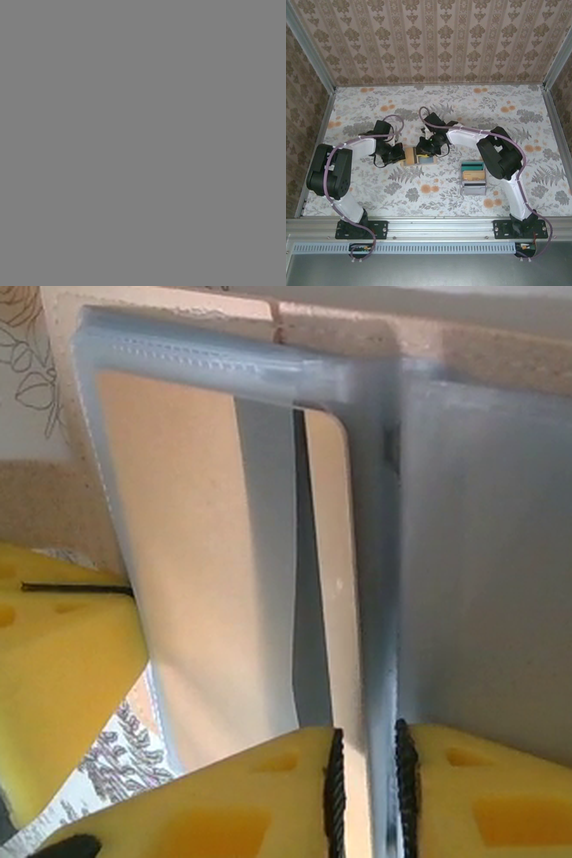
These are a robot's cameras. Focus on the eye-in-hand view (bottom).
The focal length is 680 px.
How far should you strafe to line up with the thin tan-yellow credit card near (336, 553), in inches?
=> 0.2 to the left
In its own camera frame, must the tool tip rise or drop to point straight at the thin tan-yellow credit card near (336, 553)?
=> up
Ignoring left-right and up-down, how far ahead of the fingers along the gripper's axis is the thin tan-yellow credit card near (336, 553), in inches? Digits only.
=> 0.3
